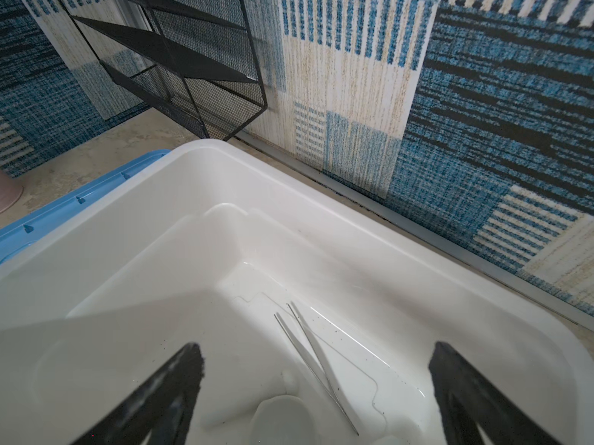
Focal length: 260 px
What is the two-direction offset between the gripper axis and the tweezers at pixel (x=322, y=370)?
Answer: 8 millimeters right, 178 millimeters down
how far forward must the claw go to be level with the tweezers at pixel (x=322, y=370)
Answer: 115 millimeters
